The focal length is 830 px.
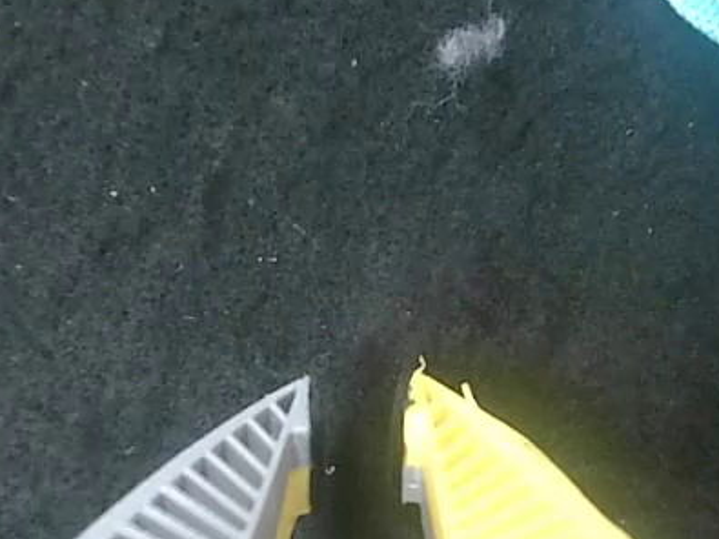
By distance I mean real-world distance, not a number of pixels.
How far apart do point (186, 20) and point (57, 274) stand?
0.166ft

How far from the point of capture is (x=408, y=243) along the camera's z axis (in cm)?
14.6

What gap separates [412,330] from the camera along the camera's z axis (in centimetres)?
14.4

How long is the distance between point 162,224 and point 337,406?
0.04 meters

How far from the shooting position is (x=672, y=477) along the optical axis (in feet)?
0.46

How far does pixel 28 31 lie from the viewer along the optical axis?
15.4 cm

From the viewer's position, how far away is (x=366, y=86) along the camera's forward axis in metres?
0.15

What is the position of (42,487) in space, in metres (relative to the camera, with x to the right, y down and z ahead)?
(-0.055, 0.038, 0.146)

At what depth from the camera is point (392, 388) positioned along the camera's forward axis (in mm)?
144

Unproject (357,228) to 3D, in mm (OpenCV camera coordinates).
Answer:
(0, -7, 147)

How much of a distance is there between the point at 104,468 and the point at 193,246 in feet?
0.14

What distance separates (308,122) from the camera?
0.489ft

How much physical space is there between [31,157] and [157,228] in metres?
0.03

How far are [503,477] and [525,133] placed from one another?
0.07 metres

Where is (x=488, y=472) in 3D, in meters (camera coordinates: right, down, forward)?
(0.017, 0.026, 0.105)

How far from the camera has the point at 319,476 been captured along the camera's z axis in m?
0.14

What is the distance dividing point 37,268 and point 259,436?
0.06m

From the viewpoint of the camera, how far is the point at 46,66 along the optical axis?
153 millimetres
